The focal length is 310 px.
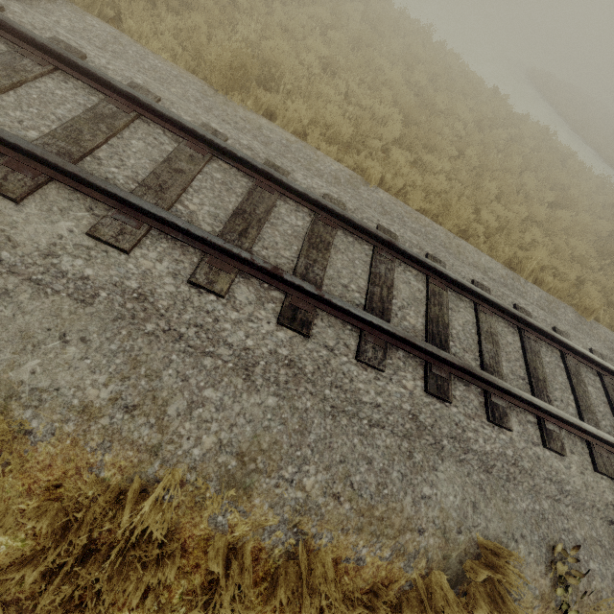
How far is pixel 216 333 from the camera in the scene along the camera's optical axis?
9.93 feet

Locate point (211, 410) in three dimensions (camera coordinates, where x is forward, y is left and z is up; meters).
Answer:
(2.76, 0.86, -0.93)

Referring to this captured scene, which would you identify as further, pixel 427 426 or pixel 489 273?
pixel 489 273

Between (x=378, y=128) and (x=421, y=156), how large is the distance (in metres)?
1.56

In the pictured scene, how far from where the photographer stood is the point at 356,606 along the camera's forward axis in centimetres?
282

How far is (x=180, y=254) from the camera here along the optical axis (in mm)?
3219

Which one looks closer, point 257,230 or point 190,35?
point 257,230

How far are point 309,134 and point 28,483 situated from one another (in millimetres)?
6309

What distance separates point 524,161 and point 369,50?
6.92 metres

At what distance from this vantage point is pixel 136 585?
2186mm

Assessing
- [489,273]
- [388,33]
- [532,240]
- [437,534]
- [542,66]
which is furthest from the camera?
[542,66]

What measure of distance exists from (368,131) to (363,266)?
4652 millimetres

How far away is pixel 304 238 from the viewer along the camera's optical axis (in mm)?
4074

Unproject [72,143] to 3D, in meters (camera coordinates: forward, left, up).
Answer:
(3.25, 2.48, 1.73)

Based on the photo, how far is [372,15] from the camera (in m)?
12.8

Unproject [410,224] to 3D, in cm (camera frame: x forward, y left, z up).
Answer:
(575, -193, 155)

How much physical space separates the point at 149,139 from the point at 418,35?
660 inches

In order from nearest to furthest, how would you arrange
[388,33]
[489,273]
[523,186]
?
1. [489,273]
2. [523,186]
3. [388,33]

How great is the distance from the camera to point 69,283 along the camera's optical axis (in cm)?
272

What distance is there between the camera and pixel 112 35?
4.73 m

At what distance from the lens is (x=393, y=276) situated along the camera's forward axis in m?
4.45

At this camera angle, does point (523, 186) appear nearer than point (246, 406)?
No

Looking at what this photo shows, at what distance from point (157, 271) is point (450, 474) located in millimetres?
3857
